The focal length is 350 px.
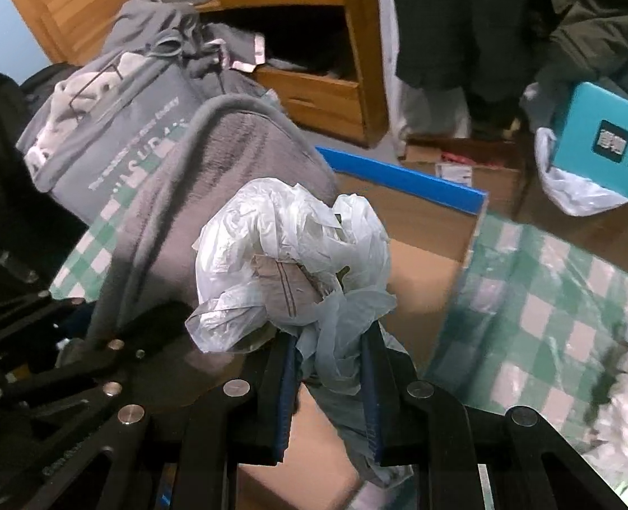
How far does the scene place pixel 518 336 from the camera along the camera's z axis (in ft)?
0.86

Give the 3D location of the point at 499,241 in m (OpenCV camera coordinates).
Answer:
(0.184, -0.011, 0.309)

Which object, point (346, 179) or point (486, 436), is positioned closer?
point (486, 436)

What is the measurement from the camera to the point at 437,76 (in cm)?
46.1

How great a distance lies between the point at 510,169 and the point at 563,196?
213 millimetres

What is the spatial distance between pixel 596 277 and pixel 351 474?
0.975ft

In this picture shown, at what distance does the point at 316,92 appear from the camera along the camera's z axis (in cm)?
82.4

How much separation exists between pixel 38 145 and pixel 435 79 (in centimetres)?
74.9

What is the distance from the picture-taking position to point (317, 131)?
975 mm

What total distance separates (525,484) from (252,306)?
0.09 meters

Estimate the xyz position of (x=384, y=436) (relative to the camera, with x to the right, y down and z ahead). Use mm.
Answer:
(14, 39, 65)

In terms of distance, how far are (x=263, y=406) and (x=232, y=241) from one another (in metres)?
0.05

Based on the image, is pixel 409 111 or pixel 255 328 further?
pixel 409 111

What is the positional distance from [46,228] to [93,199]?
208 millimetres

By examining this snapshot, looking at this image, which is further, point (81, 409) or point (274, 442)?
point (81, 409)

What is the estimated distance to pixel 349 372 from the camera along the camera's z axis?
10.6 cm

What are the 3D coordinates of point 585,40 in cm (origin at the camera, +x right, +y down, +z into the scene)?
(33.3, -26.1, 26.3)

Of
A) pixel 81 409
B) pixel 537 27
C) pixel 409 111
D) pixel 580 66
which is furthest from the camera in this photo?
pixel 409 111

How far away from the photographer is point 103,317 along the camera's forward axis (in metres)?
0.14

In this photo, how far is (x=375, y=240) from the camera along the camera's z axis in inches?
4.71

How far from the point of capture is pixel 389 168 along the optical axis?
0.861 feet

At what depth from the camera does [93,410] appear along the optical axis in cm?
9.1

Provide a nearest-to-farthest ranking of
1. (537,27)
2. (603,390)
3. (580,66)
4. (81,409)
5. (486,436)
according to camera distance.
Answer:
(486,436)
(81,409)
(603,390)
(580,66)
(537,27)
